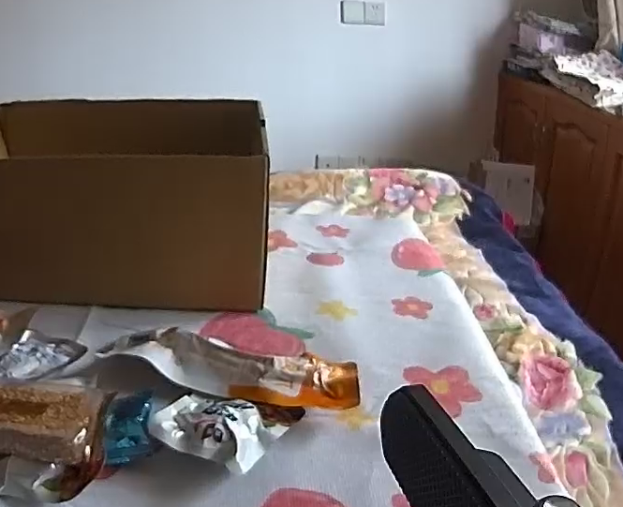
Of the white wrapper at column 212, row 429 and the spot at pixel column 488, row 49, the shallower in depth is the white wrapper at column 212, row 429.
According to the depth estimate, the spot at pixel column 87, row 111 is 0.58 m from the camera.
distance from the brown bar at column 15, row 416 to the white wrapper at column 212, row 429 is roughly 0.10 m
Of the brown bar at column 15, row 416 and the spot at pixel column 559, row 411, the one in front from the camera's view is the brown bar at column 15, row 416.
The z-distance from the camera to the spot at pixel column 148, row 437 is 0.28 m.
